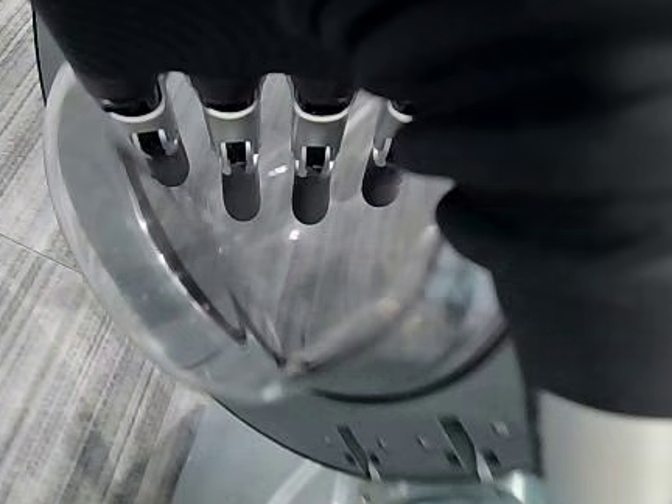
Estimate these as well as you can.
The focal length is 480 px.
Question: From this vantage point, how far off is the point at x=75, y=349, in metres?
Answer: Roughly 0.530 metres.

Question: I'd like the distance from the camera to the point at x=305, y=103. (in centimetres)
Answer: Roughly 12.9 centimetres.

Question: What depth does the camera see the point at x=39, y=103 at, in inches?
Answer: Roughly 23.1 inches.

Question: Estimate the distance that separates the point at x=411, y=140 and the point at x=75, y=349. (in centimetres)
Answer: Roughly 56.7 centimetres.

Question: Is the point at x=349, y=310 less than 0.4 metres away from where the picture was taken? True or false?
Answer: True.

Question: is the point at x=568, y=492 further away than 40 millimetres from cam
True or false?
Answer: True.

